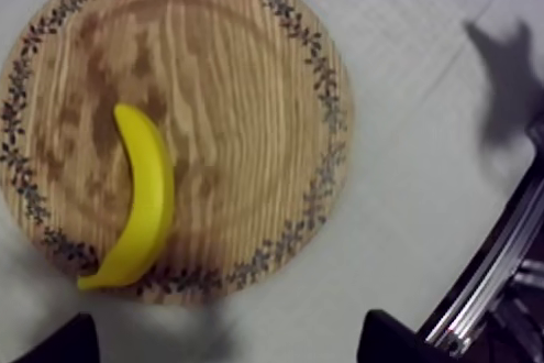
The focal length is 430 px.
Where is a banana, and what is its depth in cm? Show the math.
Location: (134, 253)
Endpoints: (118, 286), (152, 123)
Apparent size = √((152 − 118)² + (286 − 123)²) = 167 px
Physical size ≈ 14.2 cm
Distance from the camera = focal length × physical size / apparent size = 430 × 14.2 / 167 = 36.6 cm
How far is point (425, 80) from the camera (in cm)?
37.3
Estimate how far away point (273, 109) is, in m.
0.371
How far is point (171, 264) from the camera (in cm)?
36.3
